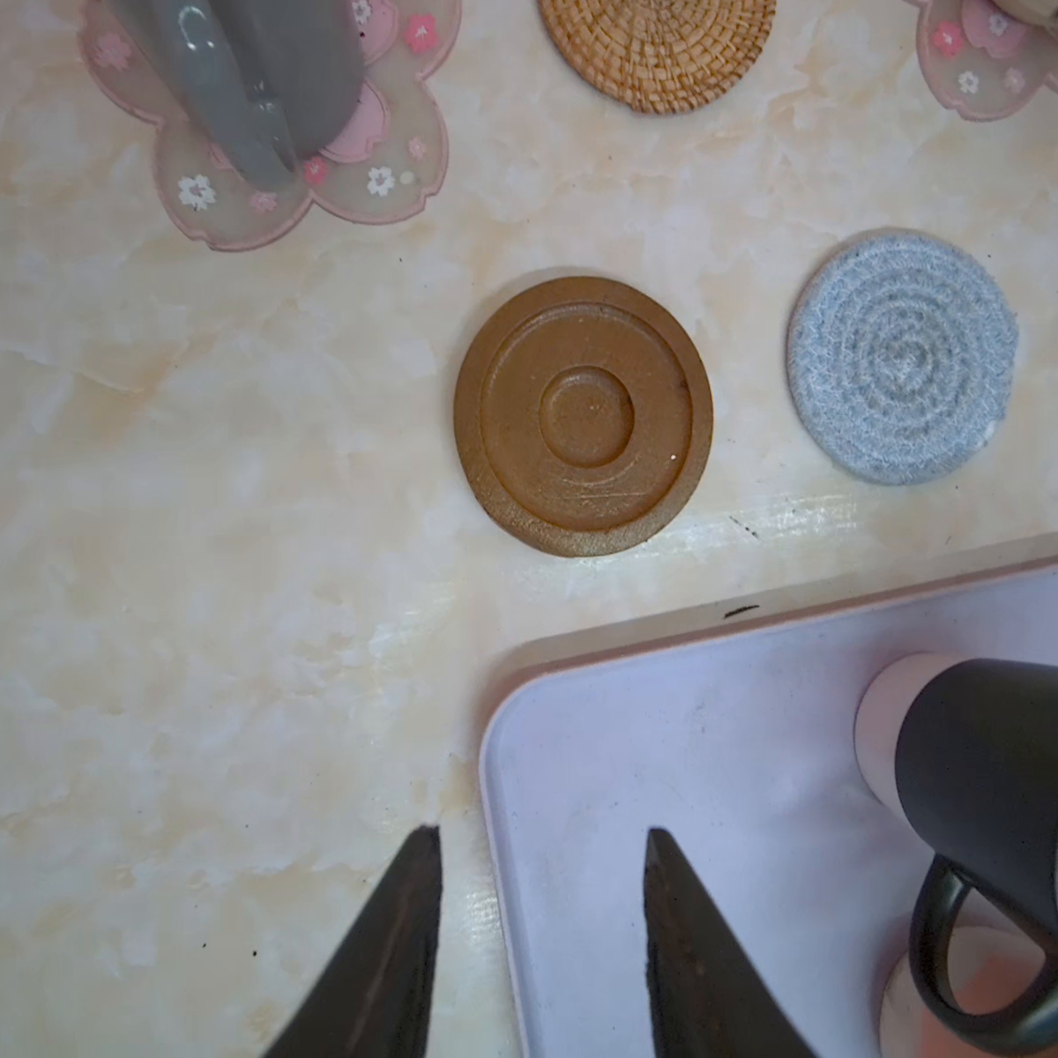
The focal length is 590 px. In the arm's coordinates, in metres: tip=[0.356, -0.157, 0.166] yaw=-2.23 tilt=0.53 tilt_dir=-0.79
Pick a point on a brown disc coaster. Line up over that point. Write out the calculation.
Brown disc coaster: pixel (584, 391)
Where the gripper would land: (508, 671)
Offset right in the picture ≈ 0.033 m
Offset up in the picture ≈ 0.111 m
Picture right, in the arm's axes = (cos(yaw), sin(yaw)) = (cos(-2.23), sin(-2.23)) = (-0.612, -0.790)
Picture up, in the arm's axes = (-sin(yaw), cos(yaw)) = (0.790, -0.612)
Move = offset right × picture right + offset up × picture up = 0.033 × (-0.612, -0.790) + 0.111 × (0.790, -0.612) = (0.067, -0.094) m
Goal = tip + move = (0.356, -0.157) + (0.067, -0.094) = (0.423, -0.251) m
Distance to move = √(0.067² + (-0.094)²) = 0.115 m
Lined up before the move (within 0.02 m)? 0.115 ≥ 0.02, so no
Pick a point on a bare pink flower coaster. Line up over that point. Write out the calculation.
Bare pink flower coaster: pixel (373, 178)
Where the gripper would land: (508, 671)
Offset right in the picture ≈ -0.056 m
Offset up in the picture ≈ 0.195 m
Picture right, in the arm's axes = (cos(yaw), sin(yaw)) = (cos(-2.23), sin(-2.23)) = (-0.612, -0.790)
Picture up, in the arm's axes = (-sin(yaw), cos(yaw)) = (0.790, -0.612)
Move = offset right × picture right + offset up × picture up = -0.056 × (-0.612, -0.790) + 0.195 × (0.790, -0.612) = (0.188, -0.075) m
Goal = tip + move = (0.356, -0.157) + (0.188, -0.075) = (0.544, -0.232) m
Distance to move = √(0.188² + (-0.075)²) = 0.202 m
Lined up before the move (within 0.02 m)? 0.202 ≥ 0.02, so no
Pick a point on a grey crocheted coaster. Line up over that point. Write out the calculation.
Grey crocheted coaster: pixel (902, 328)
Where the gripper would land: (508, 671)
Offset right in the picture ≈ 0.176 m
Offset up in the picture ≈ 0.139 m
Picture right, in the arm's axes = (cos(yaw), sin(yaw)) = (cos(-2.23), sin(-2.23)) = (-0.612, -0.790)
Picture up, in the arm's axes = (-sin(yaw), cos(yaw)) = (0.790, -0.612)
Move = offset right × picture right + offset up × picture up = 0.176 × (-0.612, -0.790) + 0.139 × (0.790, -0.612) = (0.002, -0.224) m
Goal = tip + move = (0.356, -0.157) + (0.002, -0.224) = (0.358, -0.381) m
Distance to move = √(0.002² + (-0.224)²) = 0.224 m
Lined up before the move (within 0.02 m)? 0.224 ≥ 0.02, so no
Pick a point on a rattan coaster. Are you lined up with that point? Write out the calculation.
Rattan coaster: pixel (661, 53)
Where the gripper would land: (508, 671)
Offset right in the picture ≈ 0.068 m
Offset up in the picture ≈ 0.250 m
Picture right, in the arm's axes = (cos(yaw), sin(yaw)) = (cos(-2.23), sin(-2.23)) = (-0.612, -0.790)
Picture up, in the arm's axes = (-sin(yaw), cos(yaw)) = (0.790, -0.612)
Move = offset right × picture right + offset up × picture up = 0.068 × (-0.612, -0.790) + 0.250 × (0.790, -0.612) = (0.156, -0.207) m
Goal = tip + move = (0.356, -0.157) + (0.156, -0.207) = (0.512, -0.364) m
Distance to move = √(0.156² + (-0.207)²) = 0.259 m
Lined up (within 0.02 m)? 0.259 ≥ 0.02, so no
